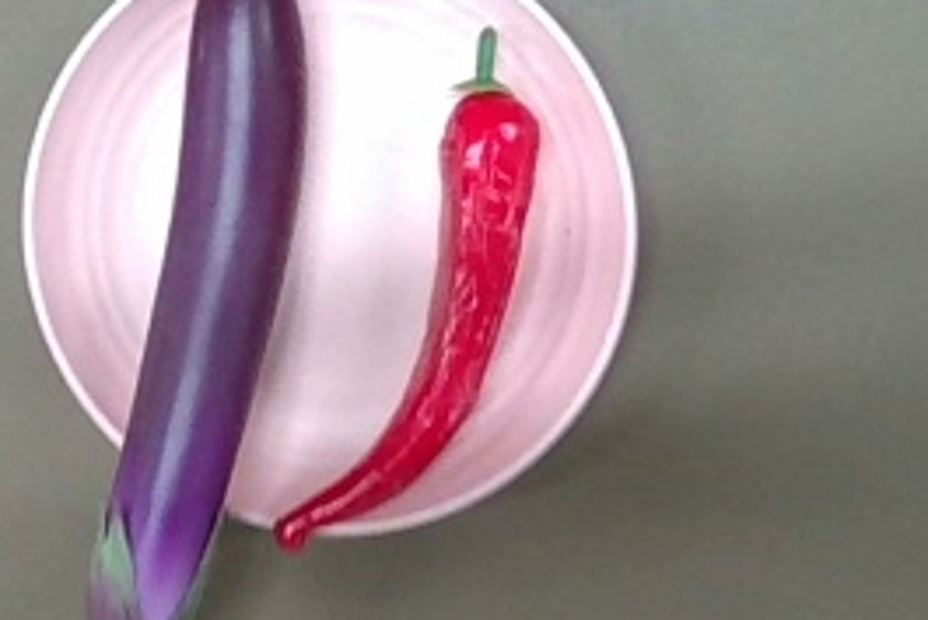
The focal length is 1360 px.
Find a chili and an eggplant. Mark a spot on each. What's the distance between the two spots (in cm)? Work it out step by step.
Chili: pixel (460, 317), depth ~ 42.7 cm
Eggplant: pixel (211, 317), depth ~ 41.9 cm
Difference across the image ~ 7.7 cm
Depth difference = 42.7 - 41.9 = 0.8 cm
Distance = sqrt(difference across the image**2 + depth difference**2) = sqrt(7.7**2 + 0.8**2) = 7.7 cm
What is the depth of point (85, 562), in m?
0.49
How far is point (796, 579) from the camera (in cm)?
44.7
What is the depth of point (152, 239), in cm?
46.1
